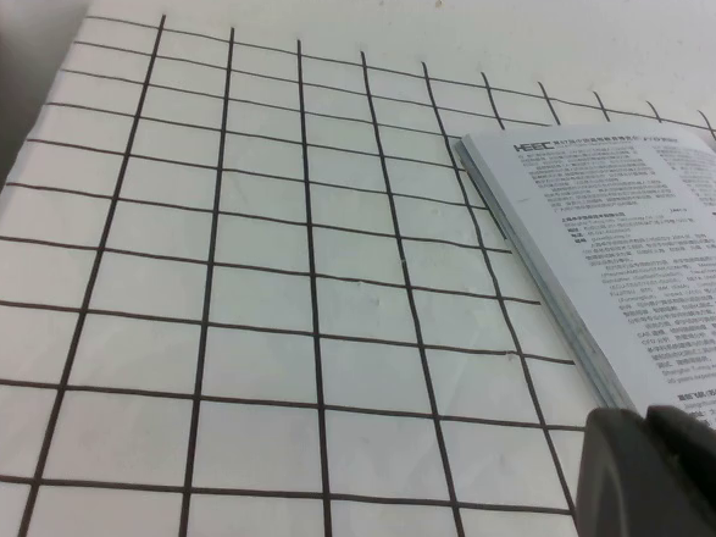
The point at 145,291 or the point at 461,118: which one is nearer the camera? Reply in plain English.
The point at 145,291 sits closer.

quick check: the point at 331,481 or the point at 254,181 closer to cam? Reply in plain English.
The point at 331,481 is the nearer one.

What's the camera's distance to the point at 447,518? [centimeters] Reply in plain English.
Maybe 27.8 cm.

